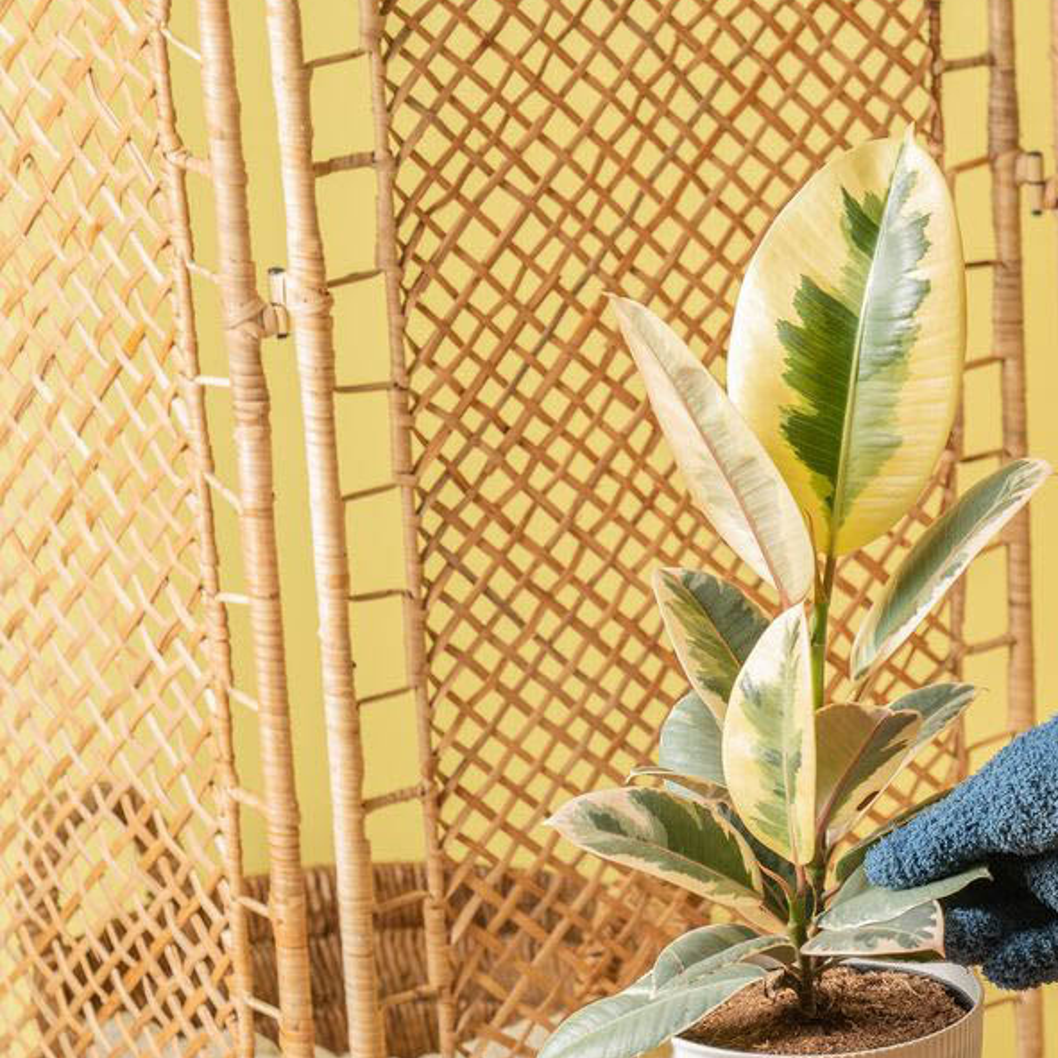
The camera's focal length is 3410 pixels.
The z-distance from the camera to the point at [691, 631] is 5 feet.
Between the wicker basket and the variegated leaf located at [854, 337], the lens is nearest to the variegated leaf.
By my estimate, the point at [827, 498] is 5 feet from the camera.
Relative to the camera, the plant stem located at [820, 699] sits at a depth of 5 feet.
Seen from the camera, the point at [865, 842] lies at a depth of 5 feet.
Along the camera's viewing axis, the point at [851, 364] is 5 feet out.
The 3D distance between the wicker basket located at [332, 1040] and the plant stem located at [820, 699] comes to 3 feet.
